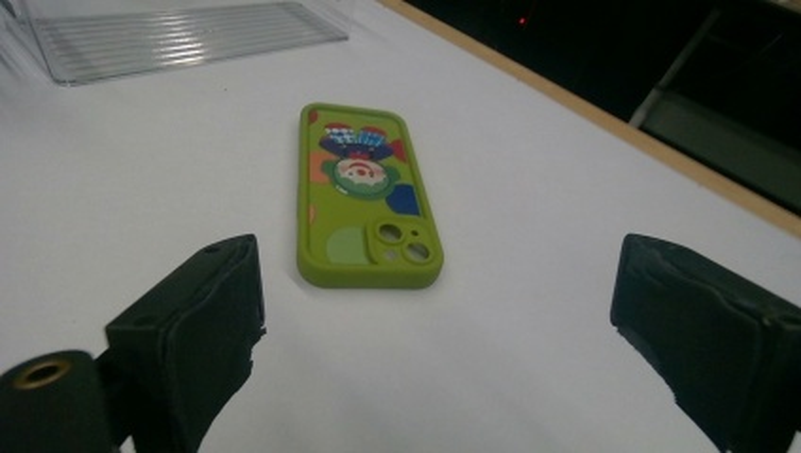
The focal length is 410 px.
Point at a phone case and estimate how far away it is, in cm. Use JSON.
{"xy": [369, 240], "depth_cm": 21.1}
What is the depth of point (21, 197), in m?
0.195
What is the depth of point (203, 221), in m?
0.210
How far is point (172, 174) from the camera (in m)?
0.228
